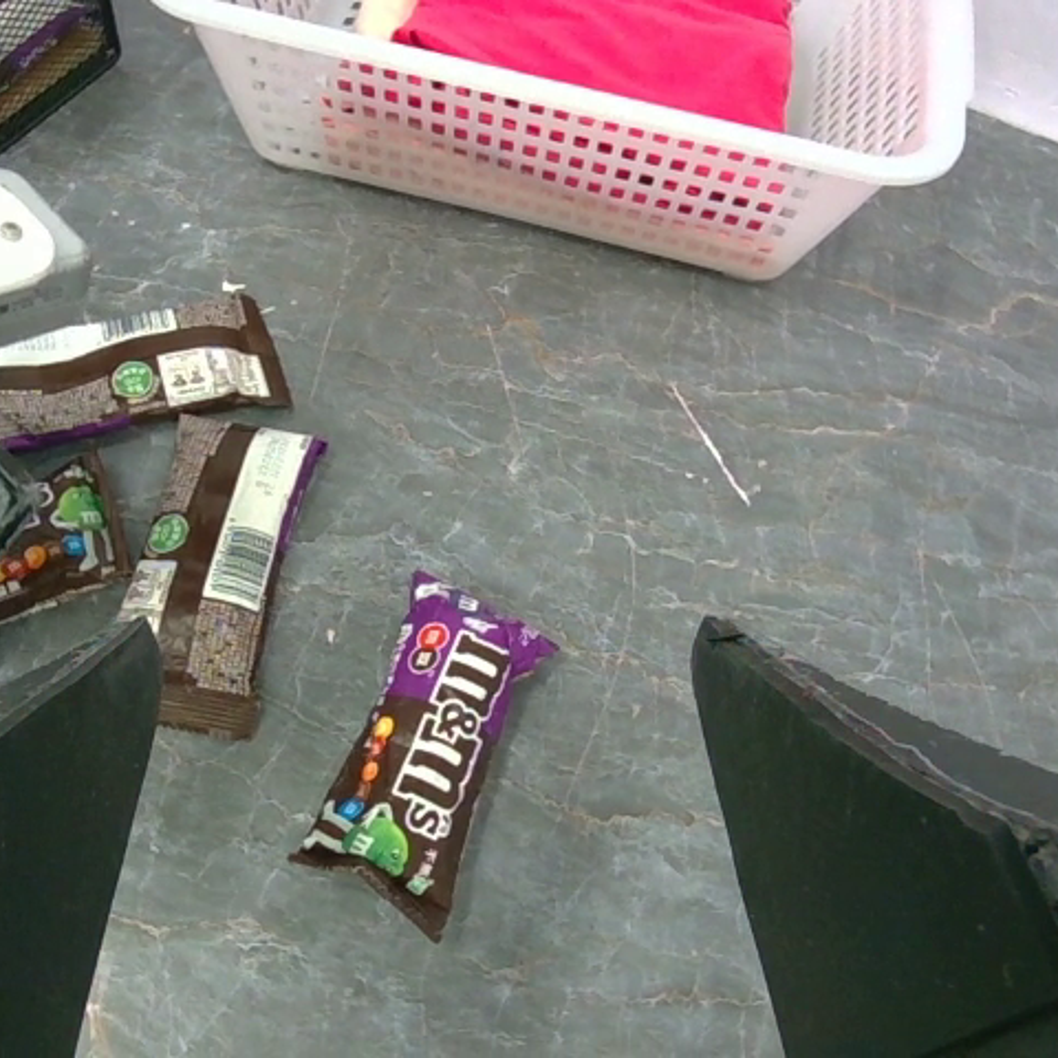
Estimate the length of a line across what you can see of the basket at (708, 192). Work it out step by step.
True size ≈ 31.3 cm
Edges: (250, 139), (962, 139)
Size in the image = 962 - 250 = 712 px
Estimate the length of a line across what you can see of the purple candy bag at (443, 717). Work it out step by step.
True size ≈ 10.2 cm
Edges: (370, 886), (491, 611)
Size in the image = sqrt((491 - 370)^2 + (886 - 611)^2) = 300 px
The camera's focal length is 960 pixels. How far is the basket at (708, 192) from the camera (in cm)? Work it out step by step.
Depth = focal length * true size / size in the image = 960 * 31.3 / 712 = 42.2 cm
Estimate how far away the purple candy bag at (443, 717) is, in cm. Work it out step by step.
Depth = focal length * true size / size in the image = 960 * 10.2 / 300 = 32.6 cm
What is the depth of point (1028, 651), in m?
0.383
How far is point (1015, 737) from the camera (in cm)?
36.4
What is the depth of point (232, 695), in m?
0.343
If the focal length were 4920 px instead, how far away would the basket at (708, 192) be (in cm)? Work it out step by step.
Depth = focal length * true size / size in the image = 4920 * 31.3 / 712 = 216.3 cm
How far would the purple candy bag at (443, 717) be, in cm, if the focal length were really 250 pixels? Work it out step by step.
Depth = focal length * true size / size in the image = 250 * 10.2 / 300 = 8.5 cm
